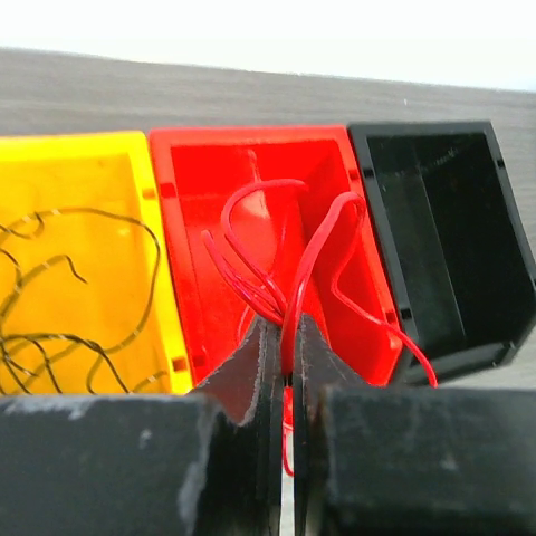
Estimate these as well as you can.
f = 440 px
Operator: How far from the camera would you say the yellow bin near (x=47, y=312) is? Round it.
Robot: The z-distance from the camera to the yellow bin near (x=47, y=312) is 26 centimeters.
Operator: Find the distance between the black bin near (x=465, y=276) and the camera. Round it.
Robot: The camera is separated from the black bin near (x=465, y=276) by 35 centimeters.
